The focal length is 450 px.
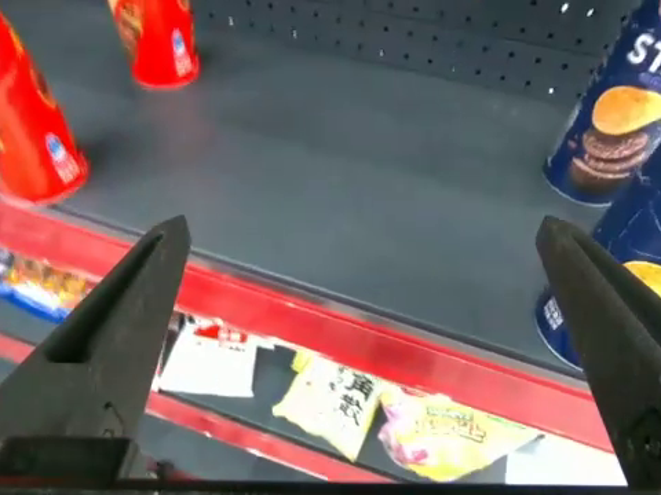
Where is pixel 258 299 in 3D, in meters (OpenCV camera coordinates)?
(-0.047, 0.034, 0.298)

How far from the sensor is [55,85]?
17.06 inches

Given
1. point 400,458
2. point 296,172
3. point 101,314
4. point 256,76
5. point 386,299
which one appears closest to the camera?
point 101,314

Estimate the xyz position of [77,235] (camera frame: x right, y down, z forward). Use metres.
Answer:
(-0.178, -0.008, 0.319)

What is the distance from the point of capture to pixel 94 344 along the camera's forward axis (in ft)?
0.28

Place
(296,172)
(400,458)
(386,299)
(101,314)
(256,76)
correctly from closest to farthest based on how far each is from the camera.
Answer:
(101,314)
(386,299)
(296,172)
(256,76)
(400,458)

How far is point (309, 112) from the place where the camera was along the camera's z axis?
1.372 feet

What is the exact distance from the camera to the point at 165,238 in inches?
4.33

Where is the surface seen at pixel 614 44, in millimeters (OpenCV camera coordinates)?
(180, -128, 287)

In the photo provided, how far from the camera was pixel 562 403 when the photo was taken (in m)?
0.27

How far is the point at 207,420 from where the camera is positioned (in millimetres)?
663

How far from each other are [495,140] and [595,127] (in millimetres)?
99

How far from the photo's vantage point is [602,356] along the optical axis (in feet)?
0.31

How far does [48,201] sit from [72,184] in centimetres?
2.0

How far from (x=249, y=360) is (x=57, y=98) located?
0.42m

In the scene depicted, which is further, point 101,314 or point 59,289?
point 59,289

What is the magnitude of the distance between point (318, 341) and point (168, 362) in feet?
1.52

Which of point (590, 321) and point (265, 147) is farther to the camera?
point (265, 147)

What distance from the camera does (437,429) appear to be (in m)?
0.54

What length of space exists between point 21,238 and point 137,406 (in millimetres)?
303

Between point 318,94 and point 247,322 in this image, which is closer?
point 247,322

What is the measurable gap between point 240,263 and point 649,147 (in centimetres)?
28.9

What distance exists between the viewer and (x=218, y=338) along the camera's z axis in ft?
2.25
